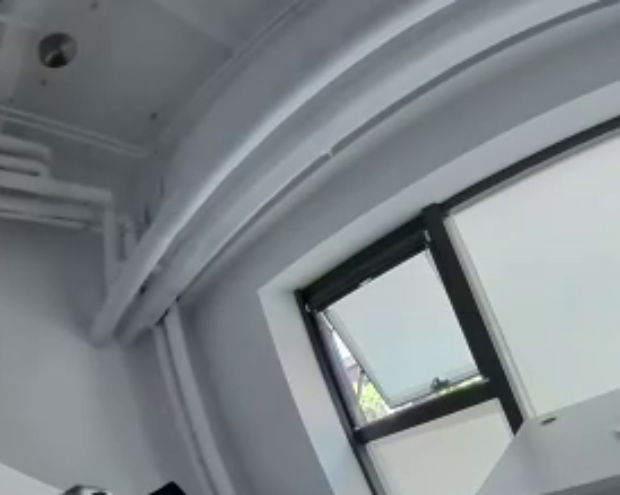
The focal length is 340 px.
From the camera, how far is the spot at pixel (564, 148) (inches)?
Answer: It's about 47 in away.
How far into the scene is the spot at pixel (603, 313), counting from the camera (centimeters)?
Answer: I'd estimate 102 cm.
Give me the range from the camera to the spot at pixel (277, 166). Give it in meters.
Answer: Depth: 1.43 m.
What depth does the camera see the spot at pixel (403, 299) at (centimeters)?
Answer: That's 175 cm.
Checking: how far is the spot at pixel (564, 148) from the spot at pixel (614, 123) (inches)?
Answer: About 10 in, straight-line.
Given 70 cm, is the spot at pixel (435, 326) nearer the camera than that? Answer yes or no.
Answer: No
